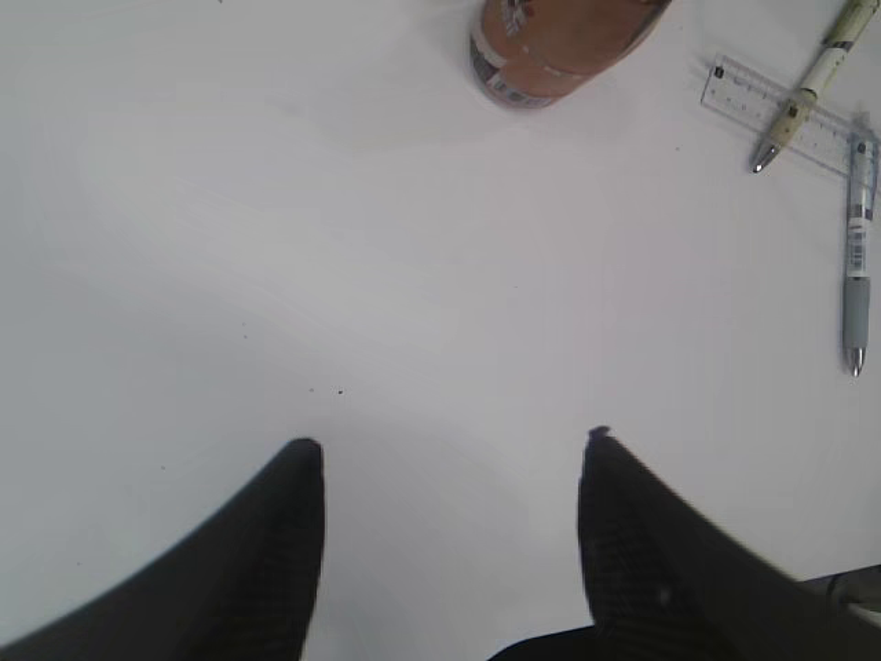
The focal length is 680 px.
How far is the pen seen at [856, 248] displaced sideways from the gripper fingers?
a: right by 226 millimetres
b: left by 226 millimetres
a
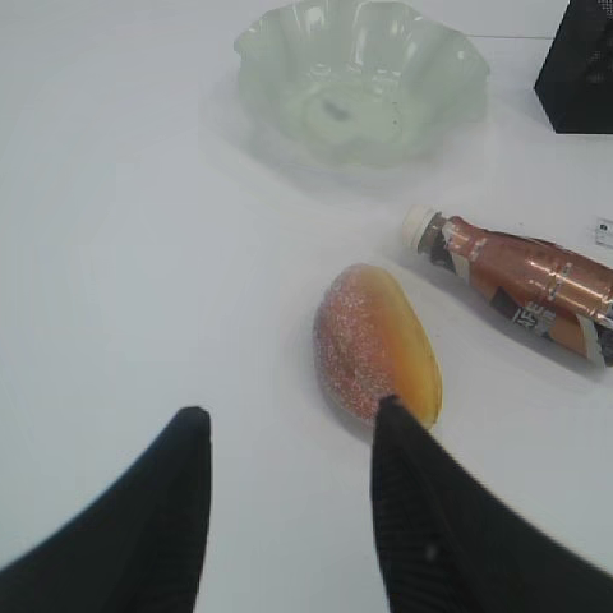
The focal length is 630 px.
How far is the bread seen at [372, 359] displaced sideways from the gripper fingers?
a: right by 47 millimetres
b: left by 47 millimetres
a
